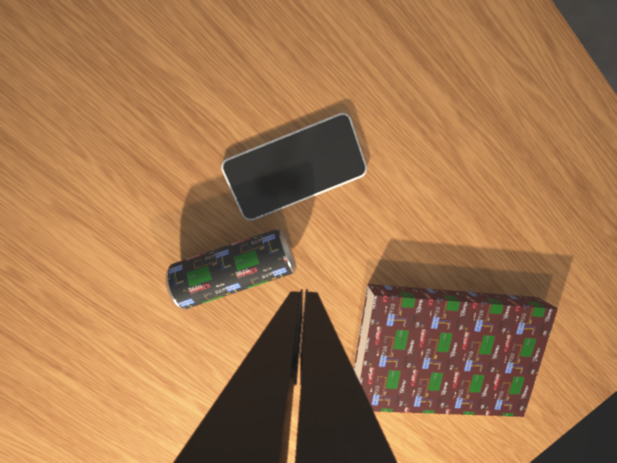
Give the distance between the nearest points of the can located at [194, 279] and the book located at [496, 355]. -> Roughly 0.096 metres.
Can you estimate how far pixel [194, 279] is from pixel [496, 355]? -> Roughly 0.378 metres.
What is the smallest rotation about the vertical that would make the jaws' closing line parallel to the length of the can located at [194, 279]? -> Roughly 19 deg.
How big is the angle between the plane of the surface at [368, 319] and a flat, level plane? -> Roughly 89 deg.
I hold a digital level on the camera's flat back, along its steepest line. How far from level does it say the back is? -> Roughly 14 deg.
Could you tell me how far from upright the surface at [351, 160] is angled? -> Roughly 90 deg.
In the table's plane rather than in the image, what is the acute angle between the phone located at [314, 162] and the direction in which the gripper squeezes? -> Roughly 22 deg.
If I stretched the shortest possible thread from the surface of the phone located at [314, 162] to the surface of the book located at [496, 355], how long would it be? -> Roughly 0.129 metres.
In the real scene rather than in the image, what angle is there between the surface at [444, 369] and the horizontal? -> Roughly 0 deg.
